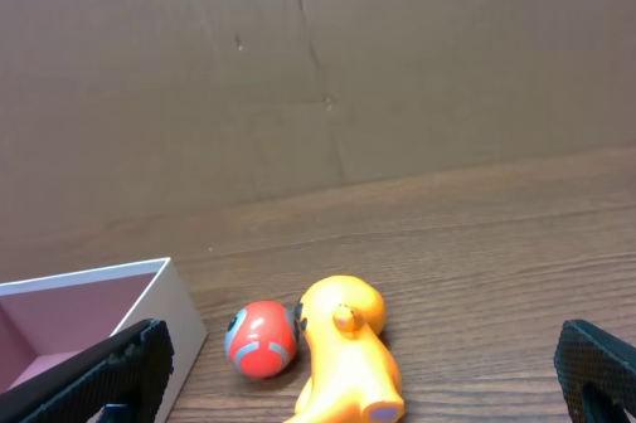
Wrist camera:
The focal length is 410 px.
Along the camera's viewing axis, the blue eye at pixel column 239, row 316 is 32cm out.
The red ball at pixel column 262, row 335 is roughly 5cm across.
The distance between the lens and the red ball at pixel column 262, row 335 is 31cm.
